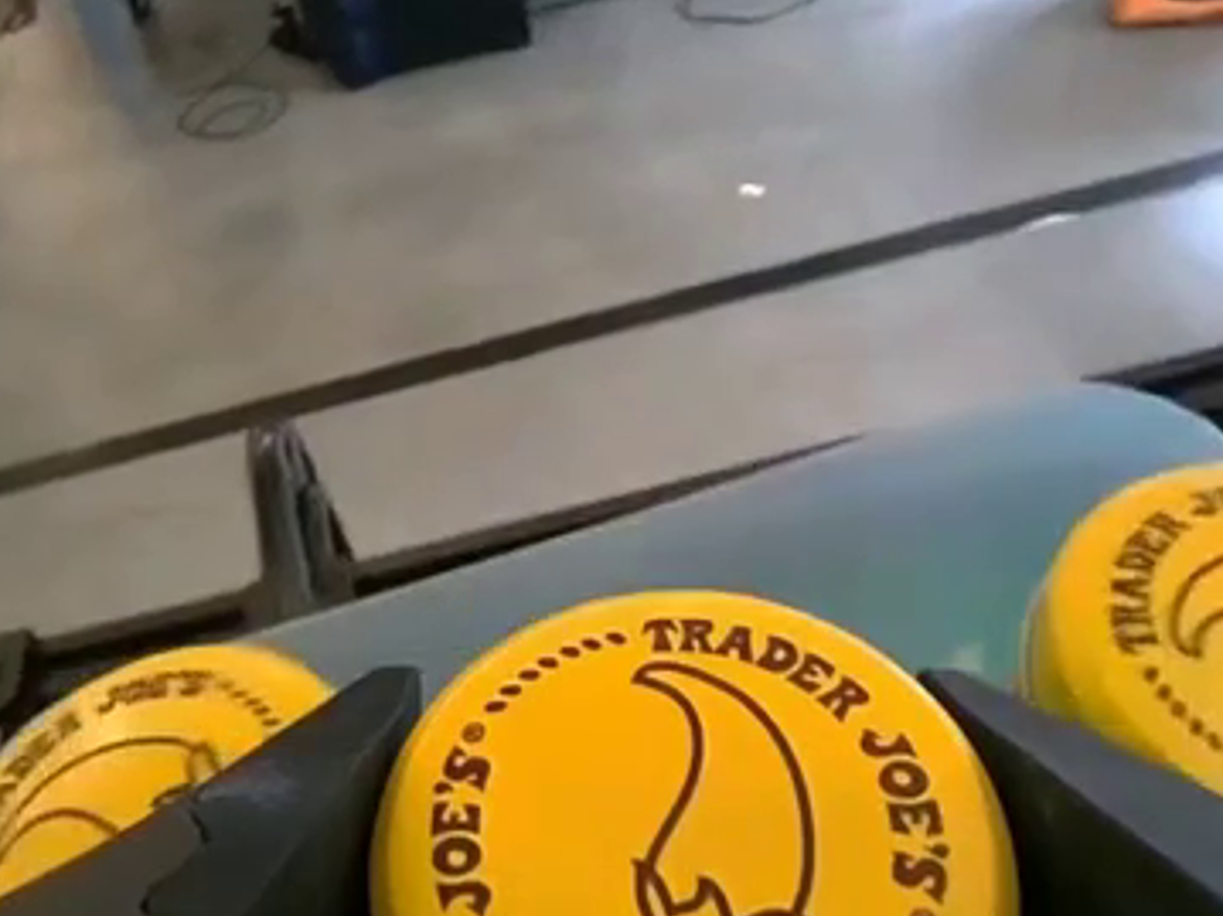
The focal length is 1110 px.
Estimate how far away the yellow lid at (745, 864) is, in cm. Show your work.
Physical size ≈ 4.5 cm
Edges: (373, 864), (1010, 864)
Size in pixels = 1010 - 373 = 637 px
Distance = focal length * physical size / size in pixels = 1110 * 4.5 / 637 = 7.8 cm
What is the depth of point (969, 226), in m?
1.719
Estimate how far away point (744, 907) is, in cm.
7.4
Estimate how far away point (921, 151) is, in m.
1.884
